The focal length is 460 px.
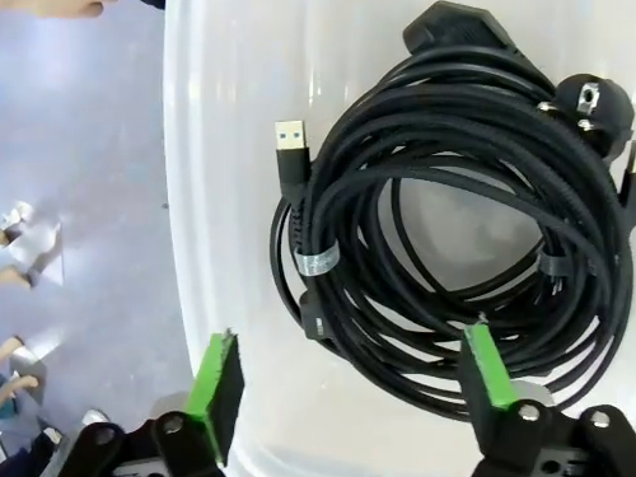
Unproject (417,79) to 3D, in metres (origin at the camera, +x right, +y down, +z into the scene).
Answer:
(0.042, -0.067, 0.184)

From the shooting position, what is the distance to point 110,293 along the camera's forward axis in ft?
5.36

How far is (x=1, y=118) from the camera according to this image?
1.57 m

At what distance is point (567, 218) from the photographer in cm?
16.4

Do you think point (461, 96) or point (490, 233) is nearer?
point (461, 96)

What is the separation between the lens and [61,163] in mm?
1517

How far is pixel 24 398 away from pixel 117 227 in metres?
1.54

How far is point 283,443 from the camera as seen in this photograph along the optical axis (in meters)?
0.26

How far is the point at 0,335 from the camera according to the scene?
6.722 feet

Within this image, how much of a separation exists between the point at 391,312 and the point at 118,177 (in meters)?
1.41

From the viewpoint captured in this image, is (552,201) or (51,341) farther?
(51,341)

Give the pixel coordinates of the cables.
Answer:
(456, 238)

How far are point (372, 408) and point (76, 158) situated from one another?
1.54 m

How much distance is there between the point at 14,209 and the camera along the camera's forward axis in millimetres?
1695

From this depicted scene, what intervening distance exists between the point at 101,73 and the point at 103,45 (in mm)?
93

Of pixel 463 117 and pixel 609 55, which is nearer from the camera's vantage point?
pixel 463 117

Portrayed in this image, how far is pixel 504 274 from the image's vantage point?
0.24 m

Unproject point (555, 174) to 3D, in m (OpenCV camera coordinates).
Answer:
(0.089, -0.024, 0.156)
